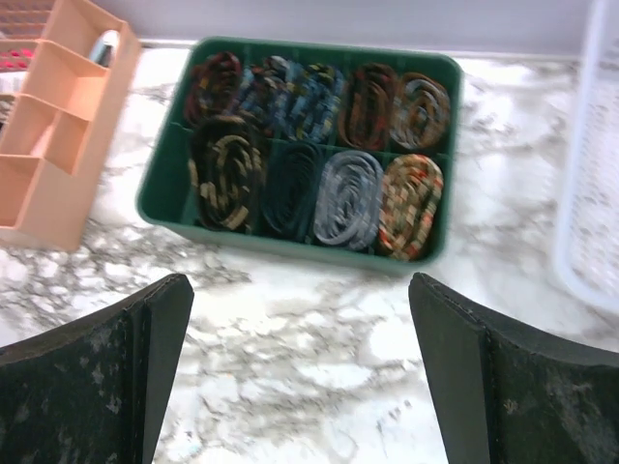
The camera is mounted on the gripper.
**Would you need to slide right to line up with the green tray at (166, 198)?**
Nope

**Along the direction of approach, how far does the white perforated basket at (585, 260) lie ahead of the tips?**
15.4 cm

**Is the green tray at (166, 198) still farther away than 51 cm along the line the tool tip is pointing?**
Nope

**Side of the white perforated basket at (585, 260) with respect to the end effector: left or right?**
Right

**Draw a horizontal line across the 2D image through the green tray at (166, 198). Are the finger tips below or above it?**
Below

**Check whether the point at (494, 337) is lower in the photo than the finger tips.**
Yep

